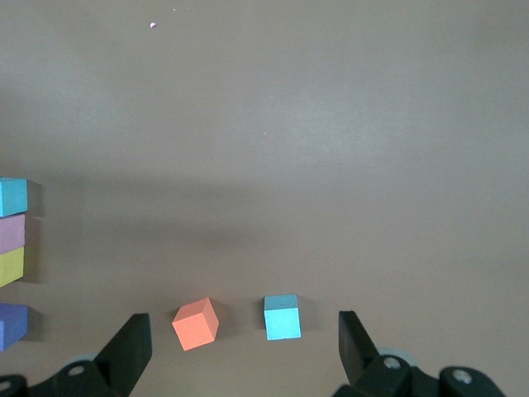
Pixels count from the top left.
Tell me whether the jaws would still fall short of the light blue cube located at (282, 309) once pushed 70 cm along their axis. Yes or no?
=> No.
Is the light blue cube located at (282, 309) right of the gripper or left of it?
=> Right.
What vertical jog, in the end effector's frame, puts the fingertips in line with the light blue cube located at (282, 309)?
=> 18.3 cm down.
